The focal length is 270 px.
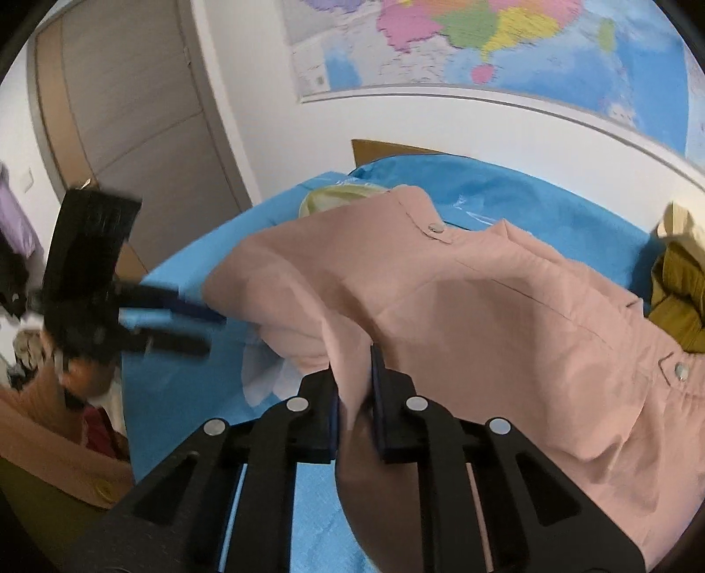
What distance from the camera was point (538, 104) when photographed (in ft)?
0.686

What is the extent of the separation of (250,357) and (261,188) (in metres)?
1.160

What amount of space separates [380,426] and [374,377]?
0.024 metres

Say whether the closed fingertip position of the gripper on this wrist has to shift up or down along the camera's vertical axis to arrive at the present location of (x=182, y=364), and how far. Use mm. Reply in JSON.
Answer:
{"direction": "down", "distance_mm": 42}

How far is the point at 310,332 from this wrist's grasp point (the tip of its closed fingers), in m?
0.028

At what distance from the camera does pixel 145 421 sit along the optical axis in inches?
7.63

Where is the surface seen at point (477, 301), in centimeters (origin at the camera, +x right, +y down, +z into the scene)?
(8.9, 0.9, 18.1)

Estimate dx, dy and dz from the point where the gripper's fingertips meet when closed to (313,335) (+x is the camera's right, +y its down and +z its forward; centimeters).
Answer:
(-2.1, -1.3, 1.0)

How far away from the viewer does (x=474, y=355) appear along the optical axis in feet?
0.508

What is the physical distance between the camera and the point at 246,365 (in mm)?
226

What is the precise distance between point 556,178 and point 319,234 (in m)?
0.306

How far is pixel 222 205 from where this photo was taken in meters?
1.307

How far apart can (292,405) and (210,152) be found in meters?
1.454

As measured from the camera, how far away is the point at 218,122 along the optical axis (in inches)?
42.06

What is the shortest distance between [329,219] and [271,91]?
72.7cm

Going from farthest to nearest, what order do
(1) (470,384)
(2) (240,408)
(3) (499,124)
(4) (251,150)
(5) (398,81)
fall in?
1. (4) (251,150)
2. (5) (398,81)
3. (3) (499,124)
4. (2) (240,408)
5. (1) (470,384)

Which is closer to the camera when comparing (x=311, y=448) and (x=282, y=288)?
(x=311, y=448)

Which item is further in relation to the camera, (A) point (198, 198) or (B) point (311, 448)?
(A) point (198, 198)

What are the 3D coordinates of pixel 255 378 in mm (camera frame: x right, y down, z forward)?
(-81, 75, 212)

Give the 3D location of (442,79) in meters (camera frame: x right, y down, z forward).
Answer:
(0.132, -0.304, 0.298)

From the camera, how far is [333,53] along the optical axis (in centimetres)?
40.4

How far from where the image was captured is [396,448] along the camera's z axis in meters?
0.060

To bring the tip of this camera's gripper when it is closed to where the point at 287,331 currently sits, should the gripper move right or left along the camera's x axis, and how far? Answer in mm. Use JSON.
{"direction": "left", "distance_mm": 37}

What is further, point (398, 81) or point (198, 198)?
point (198, 198)

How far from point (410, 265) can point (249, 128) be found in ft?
3.556

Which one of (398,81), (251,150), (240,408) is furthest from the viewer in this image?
(251,150)

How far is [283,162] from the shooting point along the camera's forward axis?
875mm
